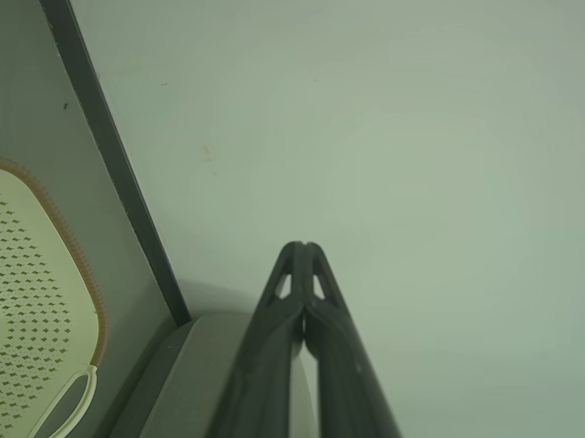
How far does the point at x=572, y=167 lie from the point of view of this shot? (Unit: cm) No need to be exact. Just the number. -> 53
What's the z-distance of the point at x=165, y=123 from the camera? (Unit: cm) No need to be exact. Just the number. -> 62
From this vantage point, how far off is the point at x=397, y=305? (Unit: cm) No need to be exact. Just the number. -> 71
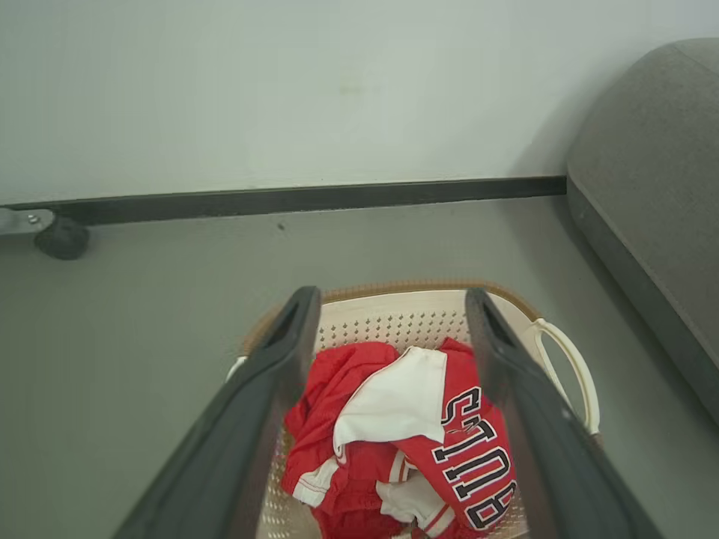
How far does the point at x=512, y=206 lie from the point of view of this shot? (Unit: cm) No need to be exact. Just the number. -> 68
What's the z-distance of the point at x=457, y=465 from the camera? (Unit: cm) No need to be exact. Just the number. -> 30
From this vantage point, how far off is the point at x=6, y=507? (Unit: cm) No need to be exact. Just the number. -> 35
